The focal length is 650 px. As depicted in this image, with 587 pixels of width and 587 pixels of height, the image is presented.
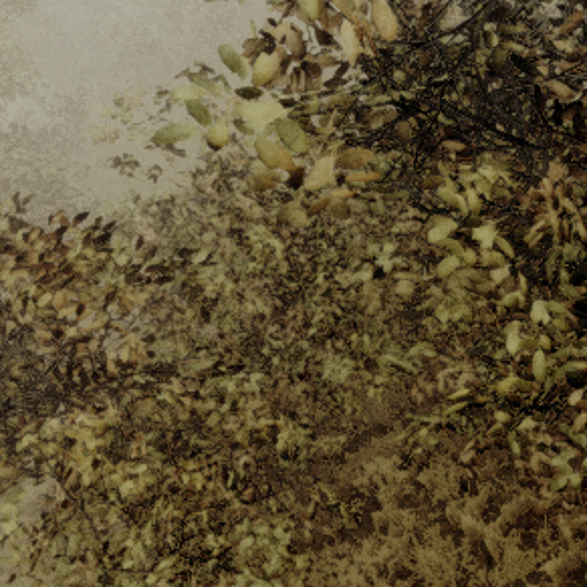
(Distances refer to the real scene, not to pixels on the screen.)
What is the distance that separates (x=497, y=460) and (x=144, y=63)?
19464 mm

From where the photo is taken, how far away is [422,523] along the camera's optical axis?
7.31 meters

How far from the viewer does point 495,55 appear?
304 cm

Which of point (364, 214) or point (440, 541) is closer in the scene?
point (364, 214)

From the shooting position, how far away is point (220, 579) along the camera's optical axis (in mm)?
4349

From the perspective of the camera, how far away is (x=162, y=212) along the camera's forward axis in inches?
280

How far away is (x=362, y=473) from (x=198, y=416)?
297 cm

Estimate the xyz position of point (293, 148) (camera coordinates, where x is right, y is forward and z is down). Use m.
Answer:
(0.01, 1.96, -0.45)

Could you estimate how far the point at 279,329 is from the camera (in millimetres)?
5710

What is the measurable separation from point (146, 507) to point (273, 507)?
185 cm

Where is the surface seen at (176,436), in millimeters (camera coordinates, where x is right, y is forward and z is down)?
(-991, 5932, 1226)

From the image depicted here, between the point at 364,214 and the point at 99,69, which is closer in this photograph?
the point at 364,214

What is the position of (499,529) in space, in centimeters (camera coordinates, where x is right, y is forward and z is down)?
(208, 649, 232)

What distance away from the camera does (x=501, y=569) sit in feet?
21.6

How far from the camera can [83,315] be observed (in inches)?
170

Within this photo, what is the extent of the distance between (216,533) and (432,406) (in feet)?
13.4

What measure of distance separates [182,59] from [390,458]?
18.8 metres

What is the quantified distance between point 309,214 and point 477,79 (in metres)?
1.63

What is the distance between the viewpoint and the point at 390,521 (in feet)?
24.5

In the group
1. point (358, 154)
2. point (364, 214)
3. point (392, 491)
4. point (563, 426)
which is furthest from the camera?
point (392, 491)

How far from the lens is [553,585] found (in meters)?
6.07

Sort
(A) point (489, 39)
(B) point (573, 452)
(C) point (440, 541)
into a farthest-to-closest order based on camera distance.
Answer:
(C) point (440, 541) > (B) point (573, 452) > (A) point (489, 39)

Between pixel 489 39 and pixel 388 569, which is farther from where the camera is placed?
pixel 388 569
